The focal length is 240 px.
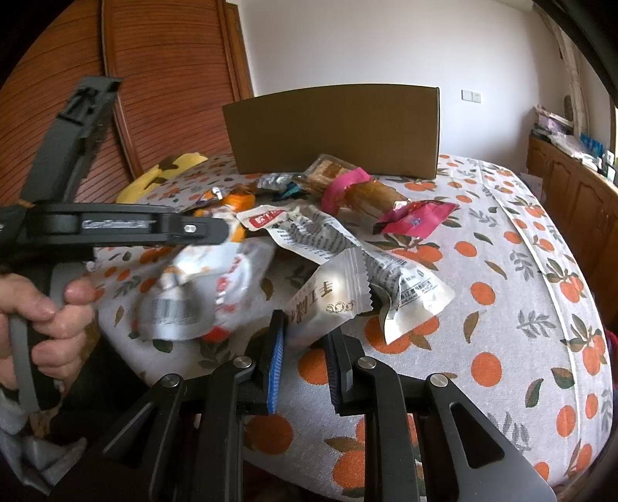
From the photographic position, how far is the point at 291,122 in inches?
11.00

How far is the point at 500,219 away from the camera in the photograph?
0.181 meters

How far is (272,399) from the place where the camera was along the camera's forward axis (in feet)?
0.218

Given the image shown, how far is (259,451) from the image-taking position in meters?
0.076

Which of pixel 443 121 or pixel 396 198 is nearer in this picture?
pixel 396 198

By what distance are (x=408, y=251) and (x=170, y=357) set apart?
0.180m

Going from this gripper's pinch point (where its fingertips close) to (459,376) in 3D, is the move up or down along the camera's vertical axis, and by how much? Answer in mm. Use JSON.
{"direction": "down", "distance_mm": 24}

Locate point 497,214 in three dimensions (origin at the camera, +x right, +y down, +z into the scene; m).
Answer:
(0.207, -0.043, 0.187)

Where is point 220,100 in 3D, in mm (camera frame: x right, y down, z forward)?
(-409, -772, 958)

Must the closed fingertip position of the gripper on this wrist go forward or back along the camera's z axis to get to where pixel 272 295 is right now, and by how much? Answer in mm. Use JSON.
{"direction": "forward", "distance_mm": 24}

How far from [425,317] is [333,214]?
0.407ft

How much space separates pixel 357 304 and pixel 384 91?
9.97 inches

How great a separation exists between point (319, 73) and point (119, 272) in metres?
2.126

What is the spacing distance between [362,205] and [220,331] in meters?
0.140

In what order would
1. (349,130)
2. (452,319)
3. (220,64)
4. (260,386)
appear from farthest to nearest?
(220,64) → (349,130) → (452,319) → (260,386)

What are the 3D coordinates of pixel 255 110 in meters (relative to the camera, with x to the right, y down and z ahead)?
(-0.064, -0.201, 0.281)

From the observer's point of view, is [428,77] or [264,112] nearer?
[264,112]

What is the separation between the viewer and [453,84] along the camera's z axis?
120.4 cm

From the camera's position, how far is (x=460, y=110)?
51.62 inches

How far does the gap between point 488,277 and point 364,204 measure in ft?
0.371

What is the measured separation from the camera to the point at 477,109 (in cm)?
123.0

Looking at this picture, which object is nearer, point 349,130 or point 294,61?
point 349,130

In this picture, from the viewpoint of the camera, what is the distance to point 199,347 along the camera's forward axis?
0.408 ft

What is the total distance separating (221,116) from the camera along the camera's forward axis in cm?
99.6

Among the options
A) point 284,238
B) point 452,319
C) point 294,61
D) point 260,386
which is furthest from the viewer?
point 294,61

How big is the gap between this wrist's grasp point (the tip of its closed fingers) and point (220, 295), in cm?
5.0

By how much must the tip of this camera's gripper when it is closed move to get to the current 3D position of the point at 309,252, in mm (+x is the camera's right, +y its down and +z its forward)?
(3, -38, 15)
